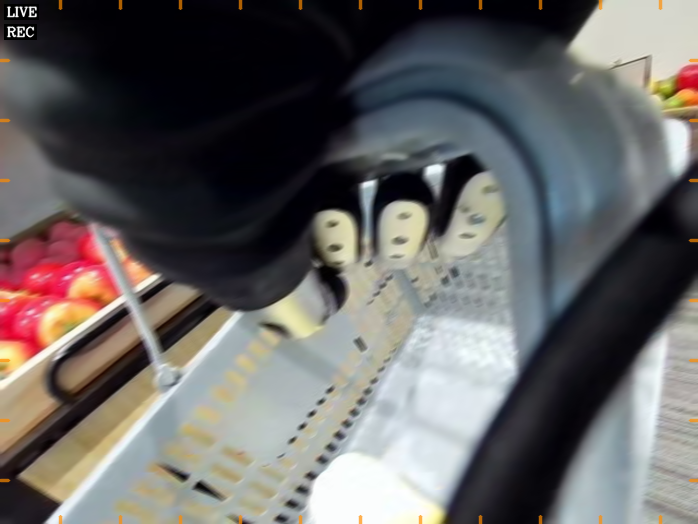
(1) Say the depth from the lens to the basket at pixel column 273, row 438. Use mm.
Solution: 247mm
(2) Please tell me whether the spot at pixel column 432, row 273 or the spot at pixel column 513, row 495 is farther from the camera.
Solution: the spot at pixel column 432, row 273
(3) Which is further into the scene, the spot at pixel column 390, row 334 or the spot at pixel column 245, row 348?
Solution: the spot at pixel column 390, row 334
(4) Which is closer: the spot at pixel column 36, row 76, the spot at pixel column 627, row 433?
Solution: the spot at pixel column 36, row 76
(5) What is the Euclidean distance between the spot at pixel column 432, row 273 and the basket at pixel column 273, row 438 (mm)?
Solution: 201mm
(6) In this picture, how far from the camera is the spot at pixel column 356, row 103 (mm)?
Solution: 60mm
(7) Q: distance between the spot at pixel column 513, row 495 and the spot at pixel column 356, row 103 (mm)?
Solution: 74mm
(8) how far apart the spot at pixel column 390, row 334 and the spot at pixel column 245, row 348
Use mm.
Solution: 168mm
